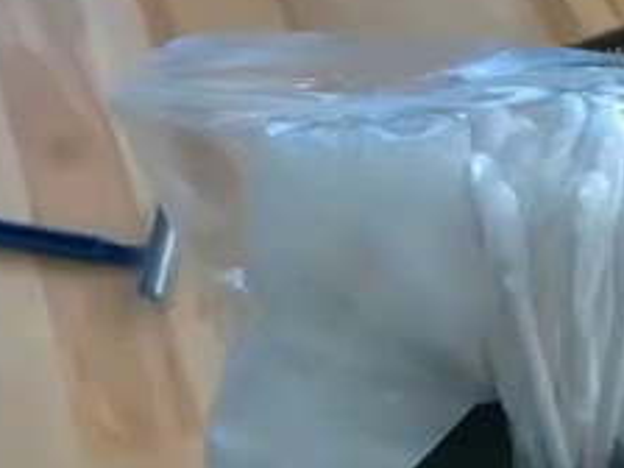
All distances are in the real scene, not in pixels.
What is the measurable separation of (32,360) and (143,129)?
10.19 inches

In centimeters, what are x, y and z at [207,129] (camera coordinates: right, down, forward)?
(-1.3, -1.3, 12.5)

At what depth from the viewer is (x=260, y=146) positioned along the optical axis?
0.12 metres

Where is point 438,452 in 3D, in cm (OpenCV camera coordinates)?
(1.3, 2.2, 9.0)

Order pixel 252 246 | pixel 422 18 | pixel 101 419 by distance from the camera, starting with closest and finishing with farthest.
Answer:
pixel 252 246
pixel 101 419
pixel 422 18

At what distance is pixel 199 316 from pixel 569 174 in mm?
295

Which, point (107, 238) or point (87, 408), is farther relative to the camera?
point (107, 238)

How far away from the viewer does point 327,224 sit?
0.12 metres

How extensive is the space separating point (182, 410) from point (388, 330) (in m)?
0.26

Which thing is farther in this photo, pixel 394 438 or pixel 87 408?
pixel 87 408

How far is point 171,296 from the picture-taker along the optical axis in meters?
0.39

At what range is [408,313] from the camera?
0.11 m

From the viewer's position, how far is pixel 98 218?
0.41 meters

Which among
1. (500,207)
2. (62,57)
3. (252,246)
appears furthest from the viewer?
(62,57)

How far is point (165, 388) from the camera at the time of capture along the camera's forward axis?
14.32 inches

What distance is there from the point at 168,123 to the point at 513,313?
0.06 meters

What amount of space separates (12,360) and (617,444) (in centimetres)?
31.2

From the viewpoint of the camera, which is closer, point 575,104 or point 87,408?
point 575,104

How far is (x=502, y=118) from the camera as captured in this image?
4.31 inches

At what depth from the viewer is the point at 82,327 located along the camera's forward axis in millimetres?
378

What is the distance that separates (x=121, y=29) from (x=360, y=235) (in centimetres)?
39.4

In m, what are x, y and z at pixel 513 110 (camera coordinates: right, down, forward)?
(0.025, -0.015, 0.110)

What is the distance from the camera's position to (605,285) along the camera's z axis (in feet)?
0.32
